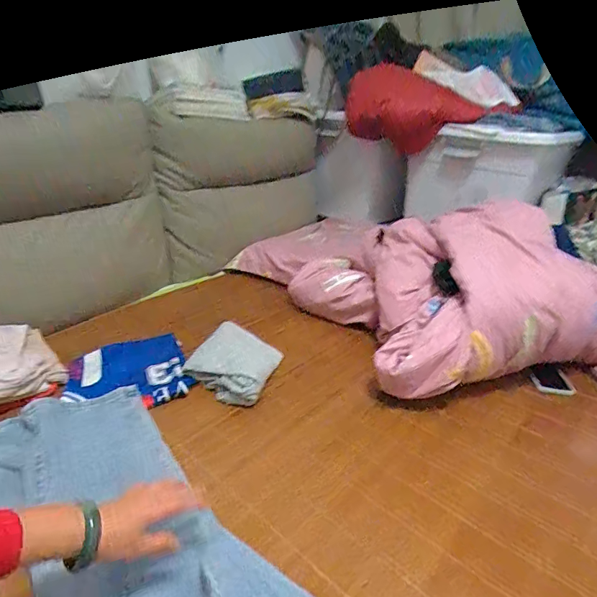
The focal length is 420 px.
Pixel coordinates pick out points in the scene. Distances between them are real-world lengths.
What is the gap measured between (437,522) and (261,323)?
2.204 ft

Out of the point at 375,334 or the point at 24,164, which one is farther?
the point at 375,334

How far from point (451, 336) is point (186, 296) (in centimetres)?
70.0

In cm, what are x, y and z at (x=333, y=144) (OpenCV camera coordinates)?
(14.7, -65.2, 177.1)

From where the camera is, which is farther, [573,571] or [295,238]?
[295,238]

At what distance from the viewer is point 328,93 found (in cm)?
192.3

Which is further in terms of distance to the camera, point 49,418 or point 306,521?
point 49,418

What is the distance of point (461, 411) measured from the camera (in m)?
0.84

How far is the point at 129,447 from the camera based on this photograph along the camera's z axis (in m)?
0.71

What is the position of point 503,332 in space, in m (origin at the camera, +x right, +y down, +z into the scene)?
(0.407, 0.068, 0.830)

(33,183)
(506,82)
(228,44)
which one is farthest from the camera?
(506,82)

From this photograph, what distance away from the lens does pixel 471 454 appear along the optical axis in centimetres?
74.5

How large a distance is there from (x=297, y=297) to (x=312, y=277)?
70mm

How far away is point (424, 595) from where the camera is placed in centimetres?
53.1

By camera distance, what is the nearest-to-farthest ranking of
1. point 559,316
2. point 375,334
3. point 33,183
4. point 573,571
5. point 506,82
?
1. point 573,571
2. point 33,183
3. point 559,316
4. point 375,334
5. point 506,82

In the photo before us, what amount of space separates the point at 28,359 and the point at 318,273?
71.0 cm

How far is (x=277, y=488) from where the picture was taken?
0.65 metres

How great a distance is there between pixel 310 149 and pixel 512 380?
4.112ft

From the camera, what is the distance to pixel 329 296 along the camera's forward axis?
1135 millimetres

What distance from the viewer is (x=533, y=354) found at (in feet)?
2.98

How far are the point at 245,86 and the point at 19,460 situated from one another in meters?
1.45

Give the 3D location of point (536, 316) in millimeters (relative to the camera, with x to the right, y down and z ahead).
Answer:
(480, 37, 846)

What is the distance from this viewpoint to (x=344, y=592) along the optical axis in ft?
1.74
